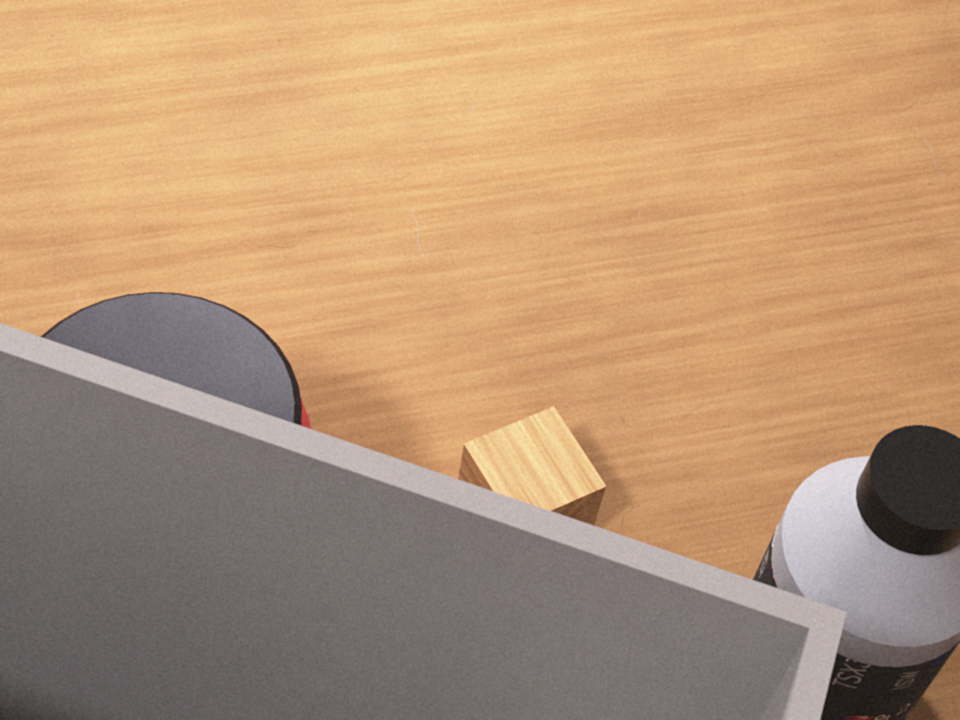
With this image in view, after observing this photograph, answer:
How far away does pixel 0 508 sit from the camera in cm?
38.5

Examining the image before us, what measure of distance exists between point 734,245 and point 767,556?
0.174 meters

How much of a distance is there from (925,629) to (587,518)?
12.5 centimetres

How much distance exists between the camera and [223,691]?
42.3 cm

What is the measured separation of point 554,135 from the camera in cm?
67.0

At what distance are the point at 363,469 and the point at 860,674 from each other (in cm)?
20.9

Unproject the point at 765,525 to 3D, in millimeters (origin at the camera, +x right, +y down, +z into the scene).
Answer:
(90, 52, 586)

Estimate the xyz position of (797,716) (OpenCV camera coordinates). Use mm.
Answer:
(53, 59, 309)

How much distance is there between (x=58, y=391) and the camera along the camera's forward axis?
0.339 m

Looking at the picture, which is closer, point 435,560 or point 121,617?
point 435,560

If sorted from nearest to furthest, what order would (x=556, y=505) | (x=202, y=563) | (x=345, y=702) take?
(x=202, y=563), (x=345, y=702), (x=556, y=505)

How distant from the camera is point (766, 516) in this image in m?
0.588

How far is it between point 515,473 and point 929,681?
0.132 meters

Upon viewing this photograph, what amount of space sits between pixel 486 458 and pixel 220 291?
120 mm

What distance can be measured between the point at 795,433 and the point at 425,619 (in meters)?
0.271

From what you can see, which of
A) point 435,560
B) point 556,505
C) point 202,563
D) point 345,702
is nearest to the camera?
point 435,560

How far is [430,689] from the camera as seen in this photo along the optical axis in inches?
15.21

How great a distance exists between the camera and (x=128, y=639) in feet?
1.369

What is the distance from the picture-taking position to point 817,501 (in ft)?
1.582

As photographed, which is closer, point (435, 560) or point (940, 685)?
point (435, 560)

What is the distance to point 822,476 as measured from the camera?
492 mm

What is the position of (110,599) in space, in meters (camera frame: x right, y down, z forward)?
(-0.080, 0.052, 0.403)

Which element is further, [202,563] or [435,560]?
[202,563]
